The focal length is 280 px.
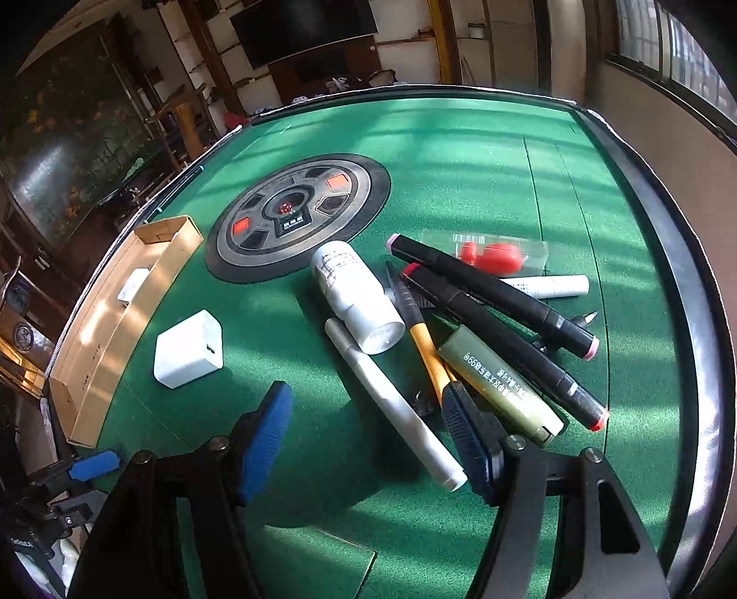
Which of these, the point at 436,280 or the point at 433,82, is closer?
the point at 436,280

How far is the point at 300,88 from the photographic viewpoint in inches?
79.52

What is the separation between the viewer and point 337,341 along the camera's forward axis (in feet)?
0.572

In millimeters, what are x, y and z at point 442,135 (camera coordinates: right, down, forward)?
(105, -244, 330)

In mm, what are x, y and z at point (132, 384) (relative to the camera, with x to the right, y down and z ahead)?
(-243, 76, 212)

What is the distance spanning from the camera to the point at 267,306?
220mm

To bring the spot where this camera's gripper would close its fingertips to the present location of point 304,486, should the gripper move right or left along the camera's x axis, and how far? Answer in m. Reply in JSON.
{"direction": "left", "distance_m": 0.037}

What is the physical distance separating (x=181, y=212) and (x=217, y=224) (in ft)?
0.527

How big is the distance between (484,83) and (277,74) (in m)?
1.877

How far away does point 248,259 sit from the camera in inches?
10.34

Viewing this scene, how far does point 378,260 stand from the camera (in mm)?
220

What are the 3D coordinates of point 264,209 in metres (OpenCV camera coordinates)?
(-0.123, -0.121, 0.309)

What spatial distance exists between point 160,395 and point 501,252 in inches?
11.66

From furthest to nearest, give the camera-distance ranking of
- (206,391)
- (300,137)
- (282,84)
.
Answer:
(282,84)
(300,137)
(206,391)

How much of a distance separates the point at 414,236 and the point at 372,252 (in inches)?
1.46

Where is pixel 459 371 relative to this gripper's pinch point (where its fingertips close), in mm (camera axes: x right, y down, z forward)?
(45, -6, 6)

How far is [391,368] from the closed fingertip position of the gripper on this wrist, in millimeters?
41

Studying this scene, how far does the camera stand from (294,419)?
0.163 metres

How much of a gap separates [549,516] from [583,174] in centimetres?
34.1

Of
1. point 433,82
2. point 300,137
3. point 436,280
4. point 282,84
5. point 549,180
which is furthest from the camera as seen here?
point 282,84

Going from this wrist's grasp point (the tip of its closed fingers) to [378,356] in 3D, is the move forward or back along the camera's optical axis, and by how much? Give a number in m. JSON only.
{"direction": "forward", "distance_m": 0.045}

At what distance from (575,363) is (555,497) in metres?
0.081

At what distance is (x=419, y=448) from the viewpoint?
4.74 inches

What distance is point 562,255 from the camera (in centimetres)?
18.2

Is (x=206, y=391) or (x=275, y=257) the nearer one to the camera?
(x=206, y=391)

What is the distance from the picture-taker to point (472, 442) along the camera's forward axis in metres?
0.077
